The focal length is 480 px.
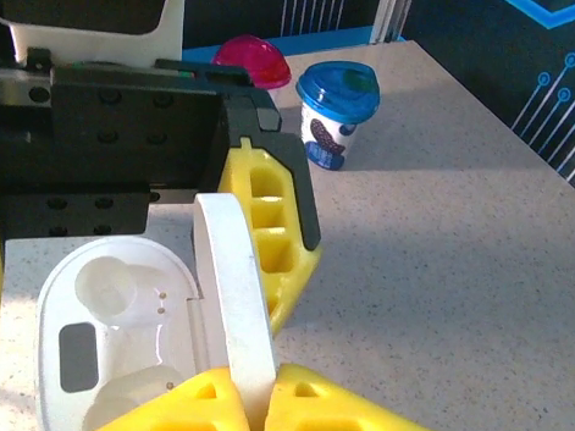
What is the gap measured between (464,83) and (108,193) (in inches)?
29.45

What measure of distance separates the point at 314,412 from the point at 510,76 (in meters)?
0.75

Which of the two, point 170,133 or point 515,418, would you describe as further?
point 515,418

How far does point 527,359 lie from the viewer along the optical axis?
0.47 metres

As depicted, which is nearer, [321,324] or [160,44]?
[160,44]

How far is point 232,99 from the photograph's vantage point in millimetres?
158

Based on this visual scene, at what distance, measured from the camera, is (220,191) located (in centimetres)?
15.4

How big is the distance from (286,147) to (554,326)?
46.2cm

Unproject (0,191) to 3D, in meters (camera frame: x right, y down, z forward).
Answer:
(-0.094, -0.008, 0.150)

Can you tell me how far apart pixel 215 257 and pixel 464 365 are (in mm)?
429

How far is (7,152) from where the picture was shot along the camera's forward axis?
142 millimetres

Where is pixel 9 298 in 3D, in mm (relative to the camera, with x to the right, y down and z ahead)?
(-267, 80, 437)

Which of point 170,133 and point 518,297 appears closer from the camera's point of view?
point 170,133

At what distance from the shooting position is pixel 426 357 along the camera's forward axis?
45.8 centimetres

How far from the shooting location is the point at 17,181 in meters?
0.15

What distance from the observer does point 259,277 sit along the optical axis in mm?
92

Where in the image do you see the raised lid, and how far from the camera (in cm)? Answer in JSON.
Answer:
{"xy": [236, 280], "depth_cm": 9.0}

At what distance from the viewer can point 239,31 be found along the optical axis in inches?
31.76
